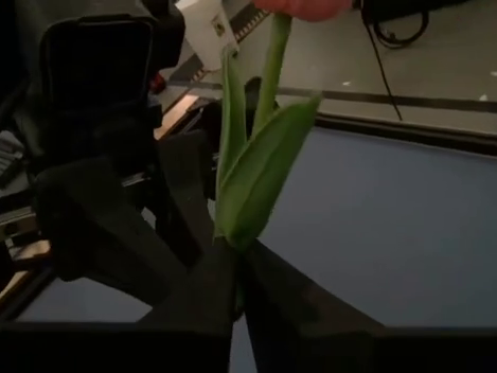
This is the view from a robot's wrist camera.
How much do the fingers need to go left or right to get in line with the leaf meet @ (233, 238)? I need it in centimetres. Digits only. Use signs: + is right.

-0.3

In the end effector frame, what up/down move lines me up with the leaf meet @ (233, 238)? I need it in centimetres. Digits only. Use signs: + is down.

-0.9

